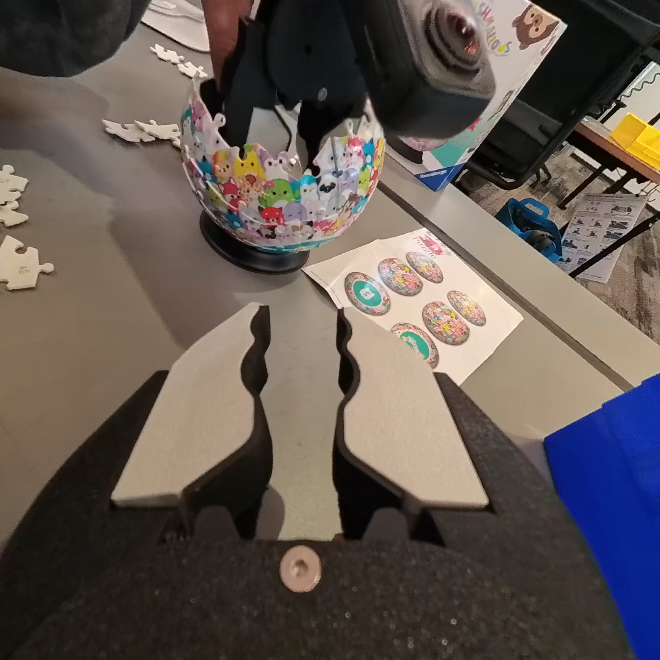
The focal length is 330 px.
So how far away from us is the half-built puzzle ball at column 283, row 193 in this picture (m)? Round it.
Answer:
0.18 m
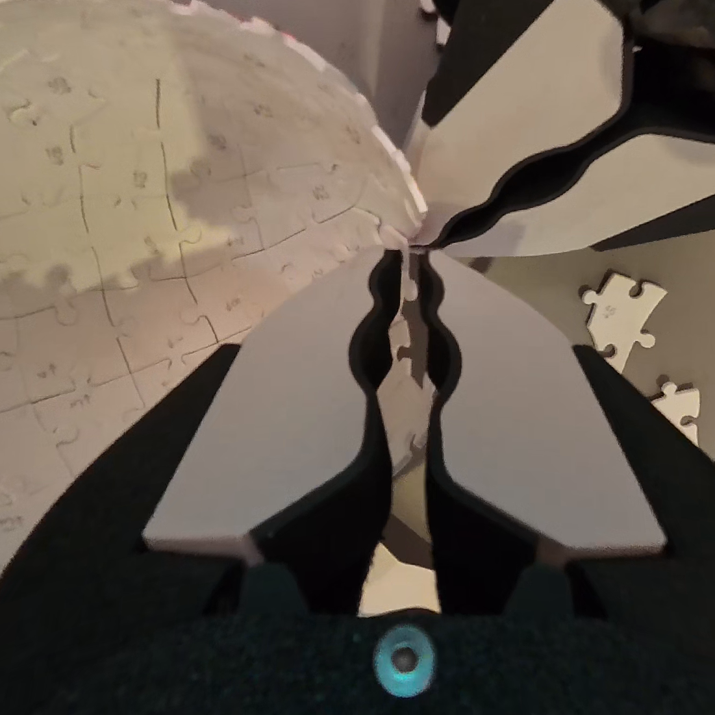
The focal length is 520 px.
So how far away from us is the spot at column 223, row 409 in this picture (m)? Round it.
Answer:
0.08 m
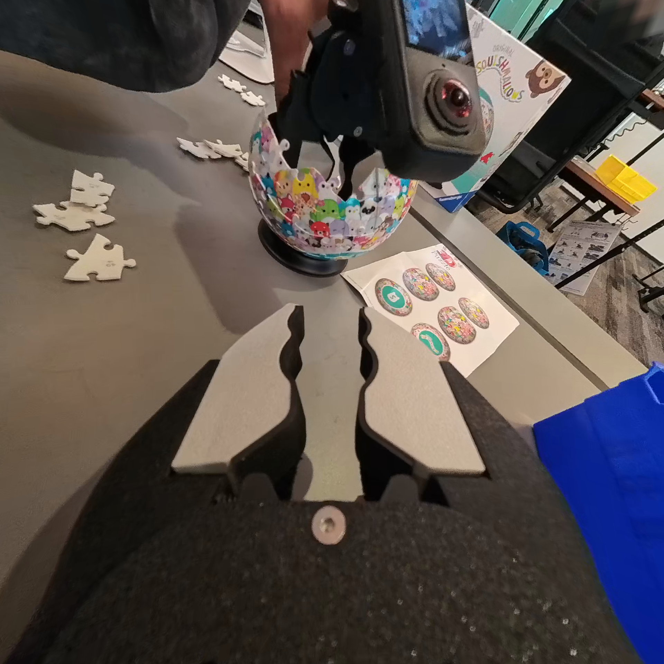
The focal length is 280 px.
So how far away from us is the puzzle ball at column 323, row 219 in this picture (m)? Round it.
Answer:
0.18 m
